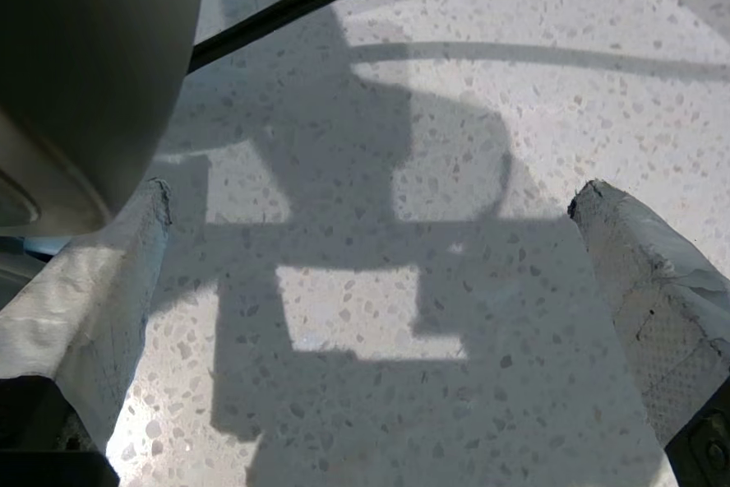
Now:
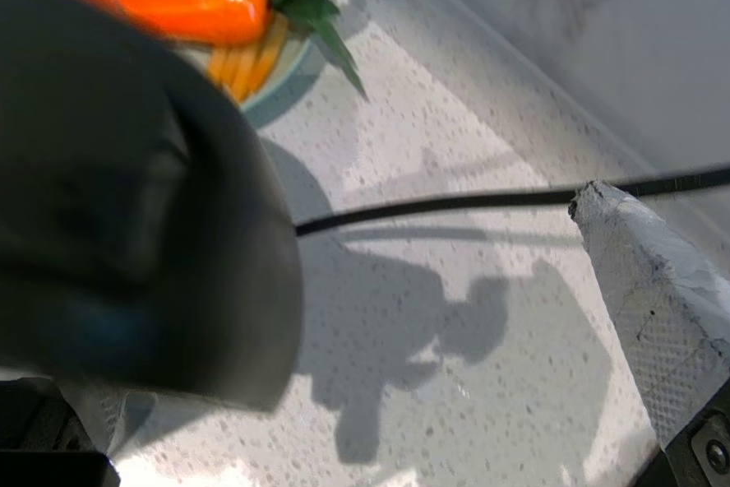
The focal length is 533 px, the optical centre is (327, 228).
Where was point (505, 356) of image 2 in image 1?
hidden
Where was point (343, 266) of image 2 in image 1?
[372, 110]
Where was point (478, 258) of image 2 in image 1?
[579, 100]
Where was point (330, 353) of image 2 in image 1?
[351, 234]
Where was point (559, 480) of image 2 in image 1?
hidden
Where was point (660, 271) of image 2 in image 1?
on the gripper
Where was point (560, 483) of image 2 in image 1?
hidden
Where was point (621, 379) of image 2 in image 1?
out of view
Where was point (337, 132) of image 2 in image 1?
out of view
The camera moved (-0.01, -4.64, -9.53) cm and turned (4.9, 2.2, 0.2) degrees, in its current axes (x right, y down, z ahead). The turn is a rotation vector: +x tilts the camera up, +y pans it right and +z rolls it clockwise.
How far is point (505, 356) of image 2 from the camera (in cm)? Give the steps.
In image 1: hidden, so can't triangulate
Estimated depth ~ 27.4 cm
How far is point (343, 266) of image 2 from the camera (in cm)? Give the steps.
In image 1: (372, 110)
Lens distortion: small
With the camera's turn undone = (372, 110) rotated by (-4.9, -2.2, -0.2) degrees = (351, 157)
Shift in y = 157 - 266 = -109 px
Pixels from centre = 157 - 228 = -71 px
Depth = (focal length * move down - pixels from centre * move ahead) / shift = (533 * (-4.64) - (-71) * (-9.53)) / (-109) = (-2473.12 - 676.63) / (-109) = -3149.75 / (-109) = 28.9 cm
